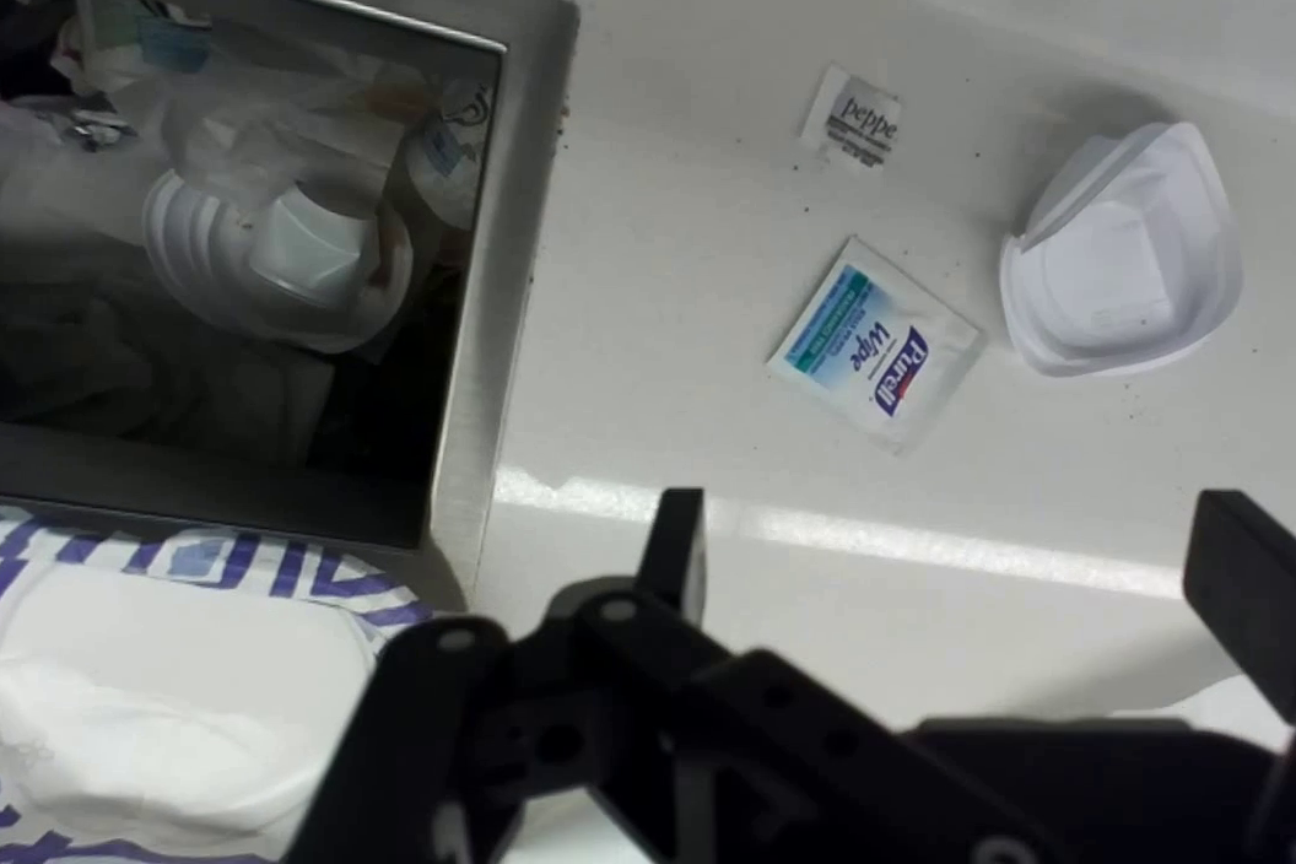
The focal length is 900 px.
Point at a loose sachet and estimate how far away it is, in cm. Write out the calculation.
Pixel: (880, 345)
Opposite edges: (807, 299), (950, 394)
Size in the image = sqrt((950 - 807)^2 + (394 - 299)^2) = 172 px
Real size ≈ 6.1 cm
Distance = focal length * real size / size in the image = 900 * 6.1 / 172 = 31.9 cm
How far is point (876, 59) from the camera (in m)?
0.284
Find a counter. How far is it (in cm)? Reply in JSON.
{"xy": [673, 225], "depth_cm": 27.9}
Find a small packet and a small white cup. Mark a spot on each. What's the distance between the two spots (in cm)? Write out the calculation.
Small packet: pixel (853, 123), depth ≈ 28.6 cm
Small white cup: pixel (1118, 263), depth ≈ 29.8 cm
Difference across the image ≈ 9.8 cm
Depth difference = 29.8 - 28.6 = 1.2 cm
Straight-line distance = sqrt(difference across the image^2 + depth difference^2) = sqrt(9.8^2 + 1.2^2) = 9.9 cm
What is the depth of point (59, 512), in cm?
22.8
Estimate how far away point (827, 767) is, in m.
0.081
